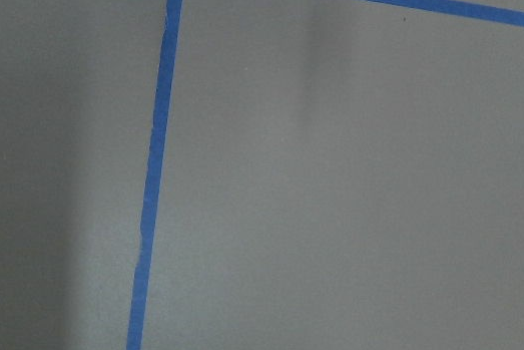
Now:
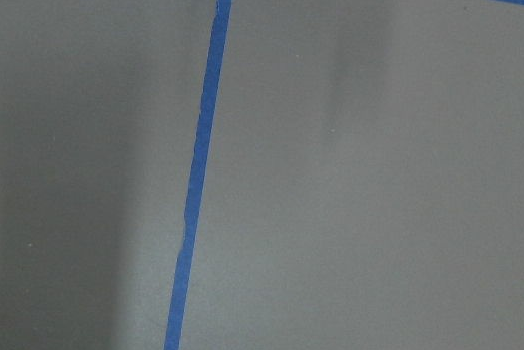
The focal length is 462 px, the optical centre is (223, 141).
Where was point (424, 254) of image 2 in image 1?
[372, 254]
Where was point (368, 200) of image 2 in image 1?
[318, 205]
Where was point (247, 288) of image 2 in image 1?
[205, 296]
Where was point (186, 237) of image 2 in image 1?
[143, 249]
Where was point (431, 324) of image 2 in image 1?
[380, 320]
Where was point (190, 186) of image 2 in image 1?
[145, 199]
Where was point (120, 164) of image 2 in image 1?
[73, 181]
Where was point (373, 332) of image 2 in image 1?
[326, 331]
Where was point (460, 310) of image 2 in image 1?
[406, 305]
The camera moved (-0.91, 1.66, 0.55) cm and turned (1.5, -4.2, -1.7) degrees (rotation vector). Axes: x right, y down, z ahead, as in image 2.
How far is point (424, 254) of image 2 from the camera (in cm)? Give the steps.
Same point in image 1: (372, 254)
Lens distortion: small
Without the rotation = (372, 254) rotated by (-1.5, 4.2, 1.7) degrees = (408, 275)
Shift in y = 275 - 254 = 21 px
Pixels from centre = 275 - 141 = 134 px
Depth = (focal length * move down - pixels from centre * move ahead) / shift = (462 * 1.66 - 134 * 0.55) / 21 = (766.92 - 73.7) / 21 = 693.22 / 21 = 33.0 cm
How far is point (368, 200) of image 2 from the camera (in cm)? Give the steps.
Same point in image 1: (318, 205)
Lens distortion: small
Without the rotation = (318, 205) rotated by (-1.5, 4.2, 1.7) degrees = (352, 222)
Shift in y = 222 - 200 = 22 px
Pixels from centre = 222 - 141 = 81 px
Depth = (focal length * move down - pixels from centre * move ahead) / shift = (462 * 1.66 - 81 * 0.55) / 22 = (766.92 - 44.55) / 22 = 722.37 / 22 = 32.8 cm
